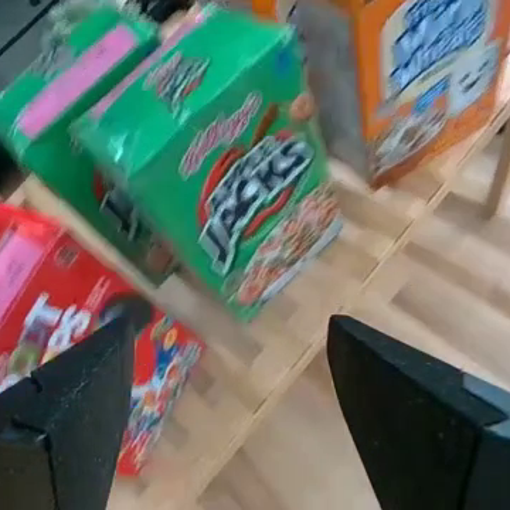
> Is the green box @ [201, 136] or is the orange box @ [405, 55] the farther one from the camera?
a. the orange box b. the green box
a.
